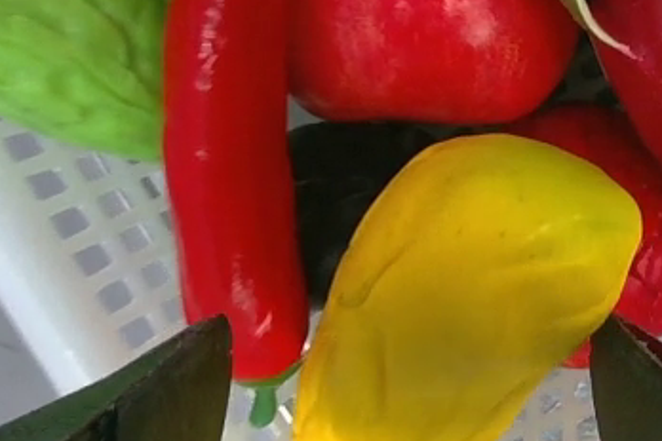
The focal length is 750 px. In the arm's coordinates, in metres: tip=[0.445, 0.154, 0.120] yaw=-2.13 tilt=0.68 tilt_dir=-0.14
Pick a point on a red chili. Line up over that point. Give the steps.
Red chili: pixel (227, 86)
Where the gripper would land: (409, 329)
Gap right in the picture ≈ -0.037 m
Gap up in the picture ≈ 0.048 m
Picture right, in the arm's axes = (cos(yaw), sin(yaw)) = (cos(-2.13), sin(-2.13)) = (-0.531, -0.848)
Picture up, in the arm's axes = (-sin(yaw), cos(yaw)) = (0.848, -0.531)
Move = gap right × picture right + gap up × picture up = -0.037 × (-0.531, -0.848) + 0.048 × (0.848, -0.531) = (0.060, 0.006) m
Target = tip + move = (0.445, 0.154) + (0.060, 0.006) = (0.505, 0.160) m
Length of the move = √(0.060² + 0.006²) = 0.060 m
Lined up to begin with (within 0.02 m)? 0.060 ≥ 0.02, so no
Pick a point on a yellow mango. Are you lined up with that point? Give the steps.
Yellow mango: pixel (486, 263)
Where the gripper would land: (409, 329)
Gap right in the picture ≈ 0.019 m
Gap up in the picture ≈ 0.019 m
Picture right, in the arm's axes = (cos(yaw), sin(yaw)) = (cos(-2.13), sin(-2.13)) = (-0.531, -0.848)
Picture up, in the arm's axes = (-sin(yaw), cos(yaw)) = (0.848, -0.531)
Move = gap right × picture right + gap up × picture up = 0.019 × (-0.531, -0.848) + 0.019 × (0.848, -0.531) = (0.006, -0.026) m
Target = tip + move = (0.445, 0.154) + (0.006, -0.026) = (0.451, 0.128) m
Length of the move = √(0.006² + (-0.026)²) = 0.027 m
Lined up (within 0.02 m)? 0.027 ≥ 0.02, so no
